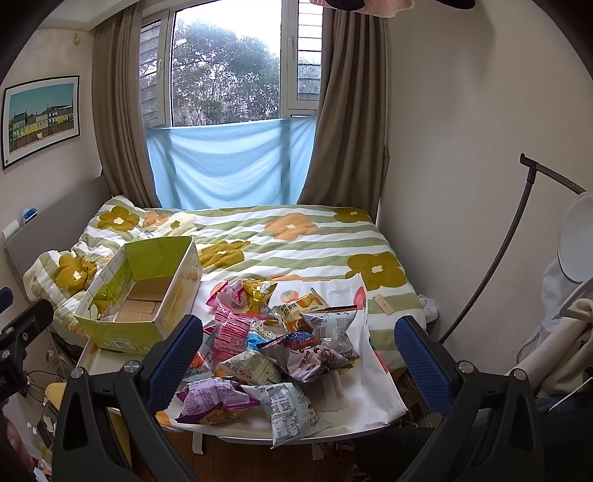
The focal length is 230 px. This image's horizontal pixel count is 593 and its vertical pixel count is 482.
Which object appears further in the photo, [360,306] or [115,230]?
[115,230]

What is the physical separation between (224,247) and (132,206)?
2.806ft

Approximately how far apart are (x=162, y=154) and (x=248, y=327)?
1603 mm

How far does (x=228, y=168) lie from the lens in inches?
58.55

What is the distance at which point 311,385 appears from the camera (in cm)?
34.3

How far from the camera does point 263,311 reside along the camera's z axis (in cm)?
45.3

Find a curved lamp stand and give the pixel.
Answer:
[493,267]

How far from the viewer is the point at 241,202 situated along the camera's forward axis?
1612 millimetres

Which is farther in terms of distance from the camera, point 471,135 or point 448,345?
point 448,345

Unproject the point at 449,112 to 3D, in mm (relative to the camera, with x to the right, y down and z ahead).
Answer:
(659, -605, 670)

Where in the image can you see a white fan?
(578, 252)

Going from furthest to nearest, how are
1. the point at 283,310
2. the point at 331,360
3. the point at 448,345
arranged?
1. the point at 448,345
2. the point at 283,310
3. the point at 331,360

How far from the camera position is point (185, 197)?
155.3cm

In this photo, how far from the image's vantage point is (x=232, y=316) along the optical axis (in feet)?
1.357

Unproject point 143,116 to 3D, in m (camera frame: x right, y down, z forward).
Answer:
(-1.214, -1.081, 1.243)

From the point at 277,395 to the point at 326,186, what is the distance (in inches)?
56.57

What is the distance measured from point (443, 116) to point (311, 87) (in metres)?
1.040

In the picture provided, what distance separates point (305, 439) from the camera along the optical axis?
0.816 feet

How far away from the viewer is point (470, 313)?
62.8cm
